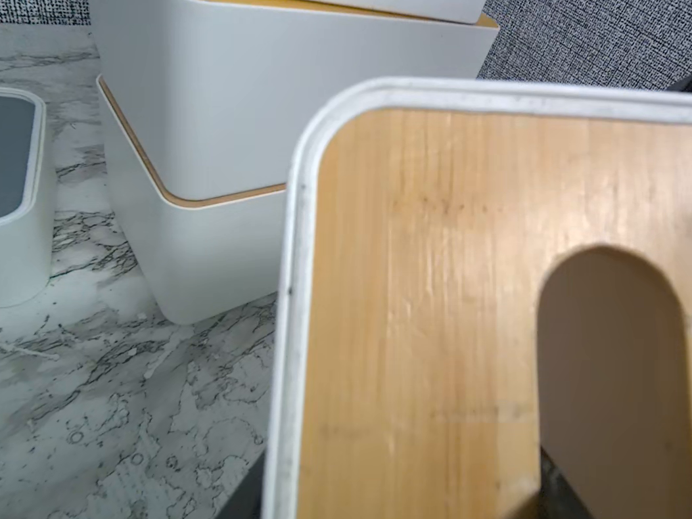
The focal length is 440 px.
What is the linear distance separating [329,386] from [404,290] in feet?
0.059

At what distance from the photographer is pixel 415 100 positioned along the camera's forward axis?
0.250ft

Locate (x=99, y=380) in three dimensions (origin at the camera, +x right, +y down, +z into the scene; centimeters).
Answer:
(-12.9, 5.9, 25.7)

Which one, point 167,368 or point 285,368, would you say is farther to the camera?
point 167,368

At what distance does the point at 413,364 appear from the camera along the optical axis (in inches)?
2.79

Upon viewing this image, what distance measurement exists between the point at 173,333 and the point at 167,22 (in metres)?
0.175

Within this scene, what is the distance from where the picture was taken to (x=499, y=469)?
0.069 metres

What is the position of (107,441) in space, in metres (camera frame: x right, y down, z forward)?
(-0.115, 0.082, 0.239)

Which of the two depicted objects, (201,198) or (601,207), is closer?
(601,207)

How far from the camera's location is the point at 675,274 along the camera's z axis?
0.242 ft

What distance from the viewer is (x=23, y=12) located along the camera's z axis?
0.489 meters

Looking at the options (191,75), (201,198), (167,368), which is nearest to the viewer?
(191,75)

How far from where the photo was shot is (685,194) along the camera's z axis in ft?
0.245

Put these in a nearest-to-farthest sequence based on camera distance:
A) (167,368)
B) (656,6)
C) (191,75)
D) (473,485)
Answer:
(473,485), (191,75), (167,368), (656,6)

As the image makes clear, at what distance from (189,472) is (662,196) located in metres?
0.239

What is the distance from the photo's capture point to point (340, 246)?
73 millimetres

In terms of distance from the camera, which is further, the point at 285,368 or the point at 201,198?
the point at 201,198

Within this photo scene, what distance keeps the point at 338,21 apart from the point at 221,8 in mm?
55

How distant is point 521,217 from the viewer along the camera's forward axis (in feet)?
0.246

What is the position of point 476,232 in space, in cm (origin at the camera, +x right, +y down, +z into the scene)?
(2.3, -0.4, 7.4)

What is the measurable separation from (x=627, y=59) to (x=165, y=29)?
679 millimetres

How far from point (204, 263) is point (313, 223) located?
0.650 feet

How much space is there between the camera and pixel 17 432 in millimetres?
233
